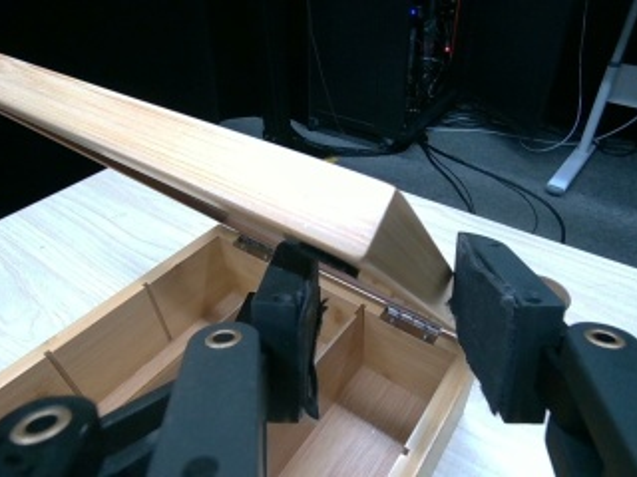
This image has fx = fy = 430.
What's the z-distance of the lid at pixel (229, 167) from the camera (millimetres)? 86 millimetres.
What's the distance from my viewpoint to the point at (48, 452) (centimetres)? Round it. 5 centimetres.
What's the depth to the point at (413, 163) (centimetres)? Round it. 186 centimetres.
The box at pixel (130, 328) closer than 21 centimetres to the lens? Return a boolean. False
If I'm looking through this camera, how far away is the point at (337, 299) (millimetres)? 295 millimetres.
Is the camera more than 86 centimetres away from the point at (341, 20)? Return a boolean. True
